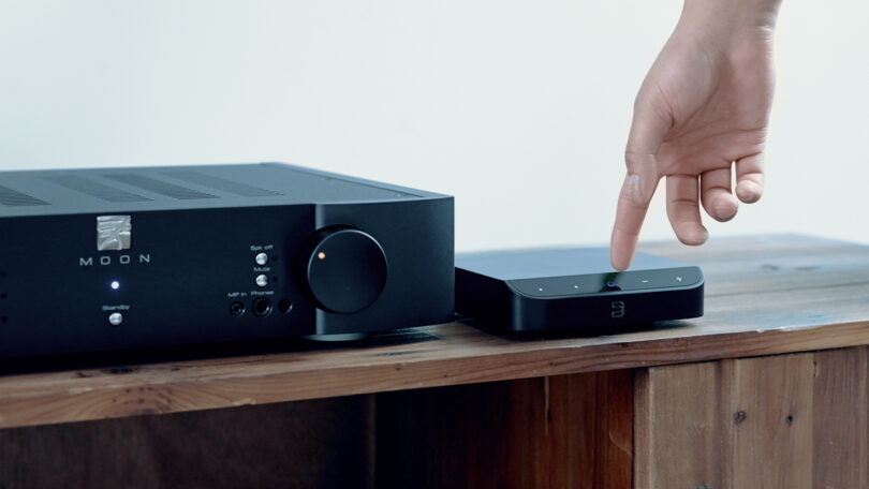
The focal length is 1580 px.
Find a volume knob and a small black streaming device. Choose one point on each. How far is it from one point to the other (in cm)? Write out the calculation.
Volume knob: at (343, 269), depth: about 99.2 cm
Small black streaming device: at (574, 289), depth: about 107.4 cm
Offset in the image plane: about 15.3 cm
Depth offset = 107.4 - 99.2 = 8.2 cm
Straight-line distance = sqrt(offset in the image plane^2 + depth offset^2) = sqrt(15.3^2 + 8.2^2) = 17.4 cm
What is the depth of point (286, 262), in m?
0.988
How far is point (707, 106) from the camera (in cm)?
115.8
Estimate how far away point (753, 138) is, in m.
1.155
